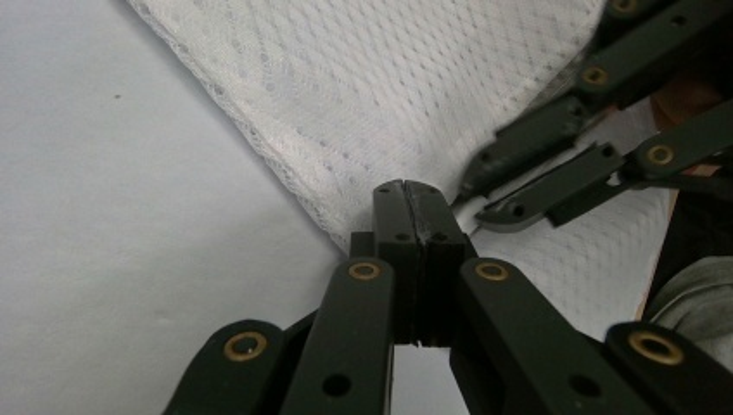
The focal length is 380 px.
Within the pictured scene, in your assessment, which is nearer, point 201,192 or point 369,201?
point 201,192

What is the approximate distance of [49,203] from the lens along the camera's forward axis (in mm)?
79

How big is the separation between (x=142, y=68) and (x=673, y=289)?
38.1 cm

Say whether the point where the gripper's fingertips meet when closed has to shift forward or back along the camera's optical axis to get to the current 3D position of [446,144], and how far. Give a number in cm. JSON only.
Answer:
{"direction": "forward", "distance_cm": 2.1}

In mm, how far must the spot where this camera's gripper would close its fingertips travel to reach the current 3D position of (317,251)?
27

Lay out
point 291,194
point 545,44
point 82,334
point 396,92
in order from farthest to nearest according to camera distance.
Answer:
point 545,44 > point 396,92 > point 291,194 > point 82,334

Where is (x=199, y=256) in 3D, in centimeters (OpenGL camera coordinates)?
(-4.0, -1.2, -9.0)

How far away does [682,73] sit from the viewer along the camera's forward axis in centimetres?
11.4

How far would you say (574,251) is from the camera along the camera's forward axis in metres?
0.148

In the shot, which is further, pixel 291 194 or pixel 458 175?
pixel 458 175

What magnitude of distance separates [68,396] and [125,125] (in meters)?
0.059

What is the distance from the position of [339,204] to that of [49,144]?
0.224 feet

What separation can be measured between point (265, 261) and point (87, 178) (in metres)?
0.044

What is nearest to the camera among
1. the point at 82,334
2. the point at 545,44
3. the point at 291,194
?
the point at 82,334

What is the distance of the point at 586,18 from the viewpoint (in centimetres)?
15.9

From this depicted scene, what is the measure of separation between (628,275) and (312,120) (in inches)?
5.94

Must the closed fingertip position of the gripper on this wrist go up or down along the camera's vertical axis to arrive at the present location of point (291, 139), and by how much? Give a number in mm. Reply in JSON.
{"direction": "up", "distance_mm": 21}

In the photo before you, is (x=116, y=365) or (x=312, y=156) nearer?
(x=116, y=365)

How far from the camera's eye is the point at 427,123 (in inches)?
5.16

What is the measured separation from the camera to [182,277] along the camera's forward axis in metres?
0.088

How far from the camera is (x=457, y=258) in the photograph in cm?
7.4

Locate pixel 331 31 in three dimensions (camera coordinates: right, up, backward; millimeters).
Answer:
(-11, 56, -119)

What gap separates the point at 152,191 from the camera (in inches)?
3.49

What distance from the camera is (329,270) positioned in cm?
10.4

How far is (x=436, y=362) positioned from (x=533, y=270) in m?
0.053

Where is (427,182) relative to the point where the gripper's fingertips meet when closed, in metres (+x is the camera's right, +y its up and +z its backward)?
(0.011, 0.010, -0.014)

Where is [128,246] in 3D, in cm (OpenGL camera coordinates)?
(-5.4, -0.9, -8.4)
